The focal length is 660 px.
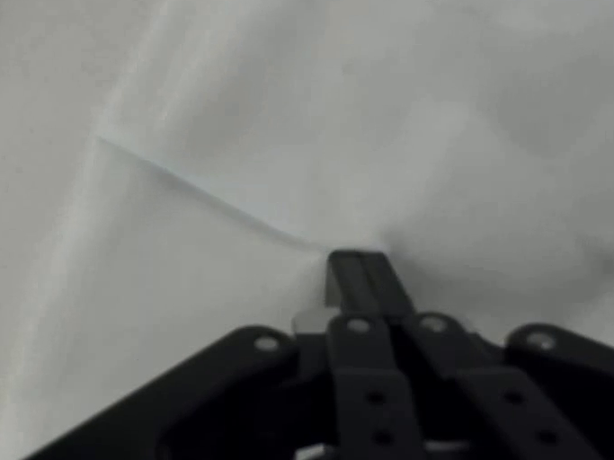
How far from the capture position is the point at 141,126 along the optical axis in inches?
6.09

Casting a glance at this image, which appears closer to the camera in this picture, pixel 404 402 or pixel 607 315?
pixel 404 402

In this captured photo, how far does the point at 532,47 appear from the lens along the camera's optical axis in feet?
0.514

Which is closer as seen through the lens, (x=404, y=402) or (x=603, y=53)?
(x=404, y=402)

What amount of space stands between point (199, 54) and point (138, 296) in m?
0.064

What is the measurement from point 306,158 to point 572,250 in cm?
7.1

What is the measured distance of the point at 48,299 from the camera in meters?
0.167

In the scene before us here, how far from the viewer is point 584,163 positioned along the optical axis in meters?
0.166

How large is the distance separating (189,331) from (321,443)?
59 millimetres

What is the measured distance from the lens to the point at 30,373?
0.570ft

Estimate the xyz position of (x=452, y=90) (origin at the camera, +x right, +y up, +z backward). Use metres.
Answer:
(0.034, 0.033, -0.158)

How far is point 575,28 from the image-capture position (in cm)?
15.7

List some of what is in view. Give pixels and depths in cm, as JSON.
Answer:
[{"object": "napkin", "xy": [202, 308], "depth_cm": 17.2}]

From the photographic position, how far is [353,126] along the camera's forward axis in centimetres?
15.9

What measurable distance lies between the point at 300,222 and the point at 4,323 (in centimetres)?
8.3

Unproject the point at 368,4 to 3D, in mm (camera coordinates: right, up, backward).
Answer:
(14, 51, -150)

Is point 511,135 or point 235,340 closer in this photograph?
point 235,340

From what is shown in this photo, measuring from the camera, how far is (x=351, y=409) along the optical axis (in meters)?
0.097
